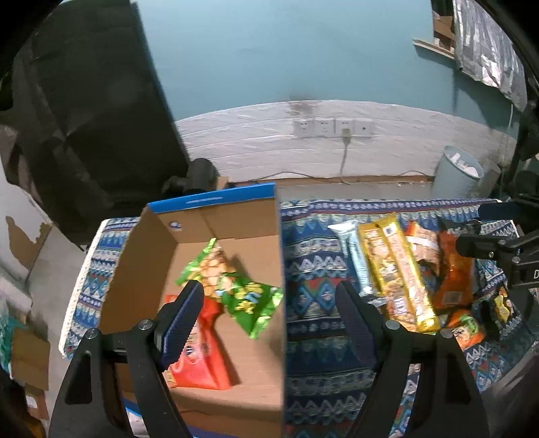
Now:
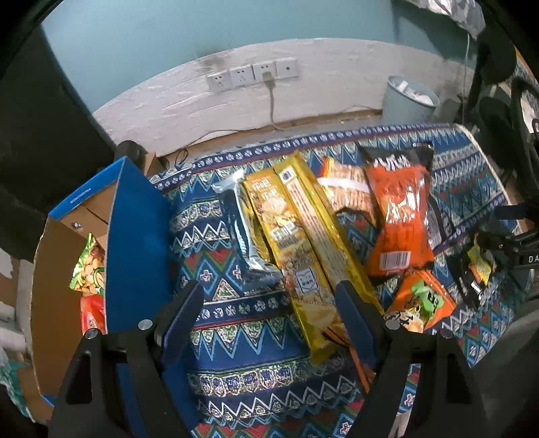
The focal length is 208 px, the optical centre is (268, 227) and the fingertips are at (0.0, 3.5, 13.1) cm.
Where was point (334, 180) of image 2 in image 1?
[418, 239]
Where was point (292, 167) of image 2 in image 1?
[393, 225]
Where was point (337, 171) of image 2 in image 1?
[421, 233]
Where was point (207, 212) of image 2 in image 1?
[326, 247]
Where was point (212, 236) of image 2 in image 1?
[332, 266]
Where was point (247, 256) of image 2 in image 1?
[364, 284]
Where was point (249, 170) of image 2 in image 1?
[357, 220]
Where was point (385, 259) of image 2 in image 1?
[445, 297]
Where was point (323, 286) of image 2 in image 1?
[409, 310]
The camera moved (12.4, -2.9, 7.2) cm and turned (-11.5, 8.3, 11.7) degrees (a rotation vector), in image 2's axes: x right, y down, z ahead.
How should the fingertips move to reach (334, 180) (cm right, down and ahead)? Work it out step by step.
Match in image 1: (418, 239)
Lens distortion: too large to triangulate
Estimated depth ≈ 23.9 cm
Right of the camera ≈ 8.0 cm
Down from the camera ≈ -5.6 cm
Offset = (right, down, depth) − fingertips = (8.0, -5.6, 23.9) − (0.0, 3.5, 13.1) = (8.0, -9.1, 10.8) cm
Would closing now pinch that exact spot? no
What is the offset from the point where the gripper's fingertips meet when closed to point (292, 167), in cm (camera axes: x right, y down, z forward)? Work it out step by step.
Match in image 1: (393, 225)
Lens distortion: too large to triangulate
Estimated depth ≈ 24.7 cm
Right of the camera ≈ 3.0 cm
Down from the camera ≈ -7.3 cm
Offset = (right, down, depth) − fingertips = (3.0, -7.3, 24.7) − (0.0, 3.5, 13.1) = (3.0, -10.8, 11.6) cm
Would closing now pinch that exact spot? no
